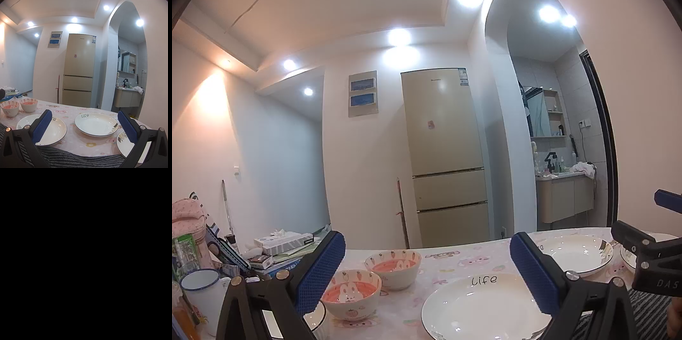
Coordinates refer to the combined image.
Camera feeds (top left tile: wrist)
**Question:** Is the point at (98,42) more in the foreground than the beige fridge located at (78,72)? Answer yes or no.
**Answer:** No.

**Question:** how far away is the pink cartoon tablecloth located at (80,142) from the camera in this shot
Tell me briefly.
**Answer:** 0.7 feet from the camera.

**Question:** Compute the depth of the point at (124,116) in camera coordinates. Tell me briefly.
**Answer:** Somewhere near 0.3 feet.

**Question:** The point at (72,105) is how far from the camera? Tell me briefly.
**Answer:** The depth is 4.6 feet.

